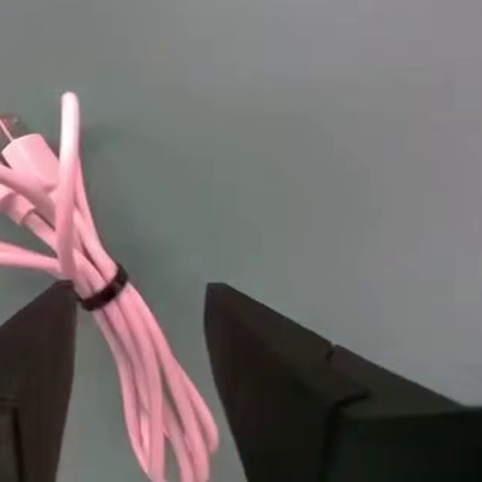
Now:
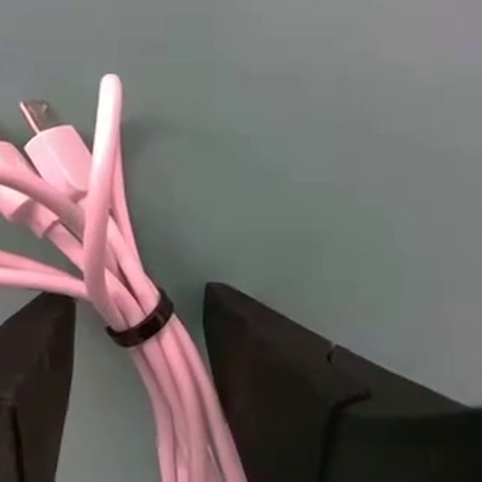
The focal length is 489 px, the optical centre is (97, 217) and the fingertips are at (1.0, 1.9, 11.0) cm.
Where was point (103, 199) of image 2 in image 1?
[69, 190]
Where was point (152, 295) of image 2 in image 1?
[111, 267]
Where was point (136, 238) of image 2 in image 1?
[95, 223]
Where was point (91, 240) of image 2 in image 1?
[61, 222]
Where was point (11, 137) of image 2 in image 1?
out of view
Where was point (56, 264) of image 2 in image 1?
[32, 247]
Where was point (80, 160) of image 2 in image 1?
[48, 161]
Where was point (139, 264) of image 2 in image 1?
[99, 243]
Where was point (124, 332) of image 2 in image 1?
[89, 298]
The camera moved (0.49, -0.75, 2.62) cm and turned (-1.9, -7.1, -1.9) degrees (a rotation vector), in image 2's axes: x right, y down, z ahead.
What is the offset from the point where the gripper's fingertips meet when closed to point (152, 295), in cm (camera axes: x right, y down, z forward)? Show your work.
Match in image 1: (111, 267)
Lens distortion: small
Without the rotation = (111, 267) rotated by (1.9, 7.1, 1.9) degrees = (171, 253)
Parallax in y = 253 - 295 = -42 px
Pixels from centre = 253 - 217 = 36 px
Depth = (focal length · move down - pixels from centre · move ahead) / parallax = (489 · (-0.75) - 36 · 2.62) / (-42) = (-366.75 - 94.32) / (-42) = -461.07 / (-42) = 11.0 cm
Right of the camera = (x - centre x) · depth / focal length = (152 - 97) · 11.0 / 489 = 1.2 cm
Down from the camera = (y - centre y) · depth / focal length = (295 - 217) · 11.0 / 489 = 1.8 cm
Offset = (right, down, depth) - fingertips = (1.2, 1.8, 11.0) - (1.0, 1.9, 11.0) = (0.2, -0.1, 0.0) cm
Between the fingers? yes
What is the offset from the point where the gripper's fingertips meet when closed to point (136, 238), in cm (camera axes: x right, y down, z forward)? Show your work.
Match in image 1: (95, 223)
Lens distortion: small
Without the rotation = (95, 223) rotated by (1.9, 7.1, 1.9) degrees = (156, 208)
Parallax in y = 208 - 238 = -30 px
Pixels from centre = 208 - 217 = -9 px
Depth = (focal length · move down - pixels from centre · move ahead) / parallax = (489 · (-0.75) - (-9) · 2.62) / (-30) = (-366.75 - (-23.58)) / (-30) = -343.17 / (-30) = 11.4 cm
Right of the camera = (x - centre x) · depth / focal length = (136 - 97) · 11.4 / 489 = 0.9 cm
Down from the camera = (y - centre y) · depth / focal length = (238 - 217) · 11.4 / 489 = 0.5 cm
Offset = (right, down, depth) - fingertips = (0.9, 0.5, 11.4) - (1.0, 1.9, 11.0) = (-0.1, -1.4, 0.4) cm
Between the fingers? maybe
